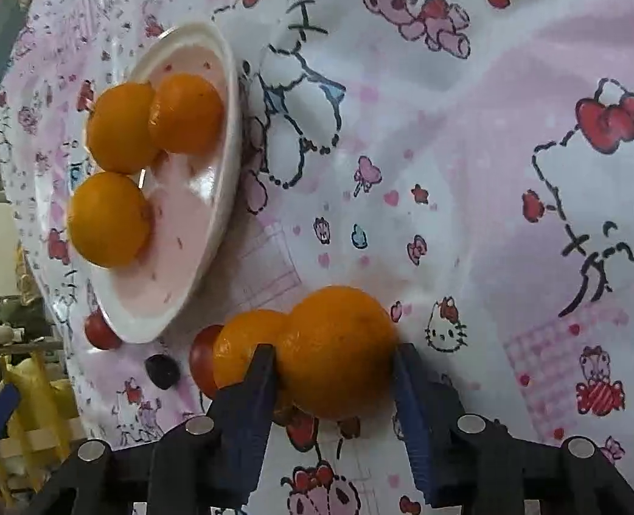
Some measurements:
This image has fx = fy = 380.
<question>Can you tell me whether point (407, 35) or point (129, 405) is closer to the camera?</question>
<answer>Point (407, 35) is in front.</answer>
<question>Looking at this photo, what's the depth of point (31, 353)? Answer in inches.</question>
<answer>It's about 51.3 inches away.</answer>
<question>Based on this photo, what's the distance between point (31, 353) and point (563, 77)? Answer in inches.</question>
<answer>About 74.9 inches, straight-line.</answer>
